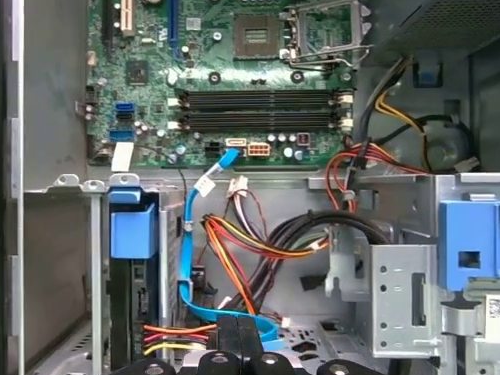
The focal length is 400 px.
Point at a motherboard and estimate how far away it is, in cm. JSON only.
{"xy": [224, 48], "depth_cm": 36.0}
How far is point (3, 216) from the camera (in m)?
0.212
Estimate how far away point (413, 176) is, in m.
0.221
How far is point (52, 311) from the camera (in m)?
0.294
